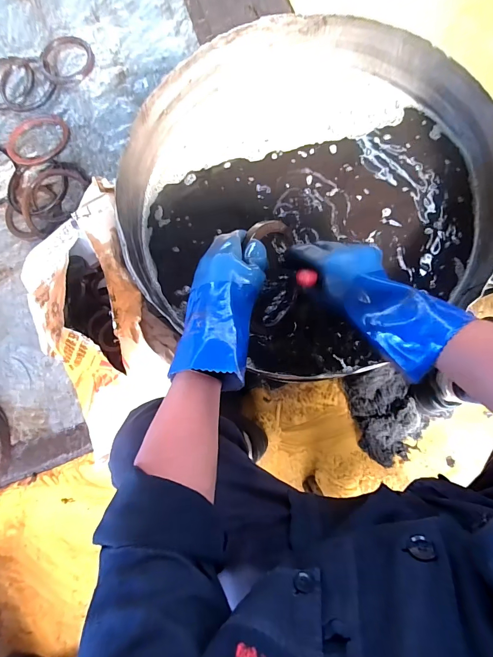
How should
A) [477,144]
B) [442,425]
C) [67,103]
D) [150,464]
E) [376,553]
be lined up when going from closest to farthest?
[376,553] < [150,464] < [477,144] < [442,425] < [67,103]

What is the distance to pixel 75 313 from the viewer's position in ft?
2.359

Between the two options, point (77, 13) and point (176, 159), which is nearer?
point (176, 159)

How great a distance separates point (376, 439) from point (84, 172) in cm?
97.3

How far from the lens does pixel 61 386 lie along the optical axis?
79.1 centimetres

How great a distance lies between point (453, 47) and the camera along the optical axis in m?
0.860

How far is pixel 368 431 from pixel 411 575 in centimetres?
55.0

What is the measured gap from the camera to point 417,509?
0.348 metres

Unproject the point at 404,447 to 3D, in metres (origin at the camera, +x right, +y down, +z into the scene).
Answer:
(0.360, 0.271, 0.761)

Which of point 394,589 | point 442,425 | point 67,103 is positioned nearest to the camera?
point 394,589

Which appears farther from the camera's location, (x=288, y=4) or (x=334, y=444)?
(x=288, y=4)

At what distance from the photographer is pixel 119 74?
0.894 meters

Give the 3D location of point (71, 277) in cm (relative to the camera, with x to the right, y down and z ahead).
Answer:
(-39.9, -11.6, 76.4)

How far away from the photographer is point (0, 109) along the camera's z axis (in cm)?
90.7

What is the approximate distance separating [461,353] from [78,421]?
775mm

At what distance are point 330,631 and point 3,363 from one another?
2.887 feet

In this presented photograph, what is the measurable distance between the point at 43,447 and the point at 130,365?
364mm

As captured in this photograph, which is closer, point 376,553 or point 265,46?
point 376,553

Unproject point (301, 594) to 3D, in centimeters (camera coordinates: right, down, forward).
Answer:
(4.3, 20.6, 25.9)

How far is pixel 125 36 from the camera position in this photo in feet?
2.983

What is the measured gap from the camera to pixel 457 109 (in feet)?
1.735

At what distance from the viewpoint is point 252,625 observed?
0.718ft

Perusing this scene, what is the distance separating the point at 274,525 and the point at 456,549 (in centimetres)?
19.4
